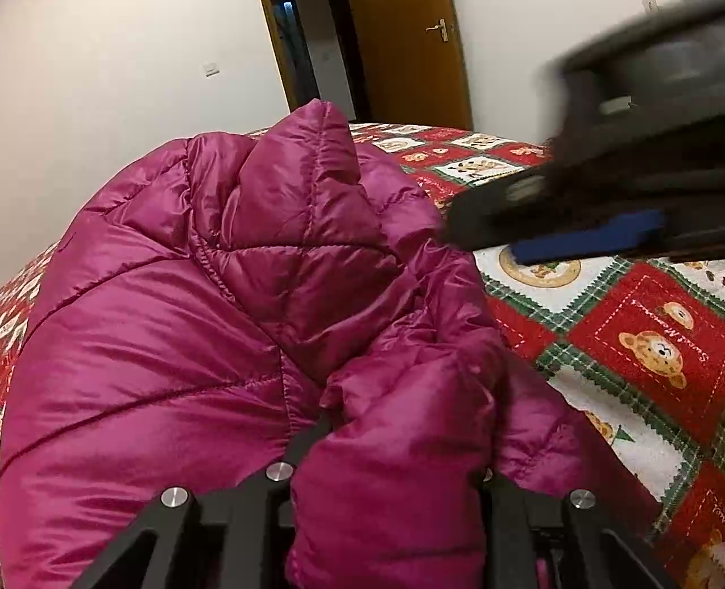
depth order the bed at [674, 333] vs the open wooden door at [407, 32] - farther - the open wooden door
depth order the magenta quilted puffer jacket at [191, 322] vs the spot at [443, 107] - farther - the spot at [443, 107]
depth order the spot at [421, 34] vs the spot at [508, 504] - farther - the spot at [421, 34]
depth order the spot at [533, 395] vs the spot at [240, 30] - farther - the spot at [240, 30]
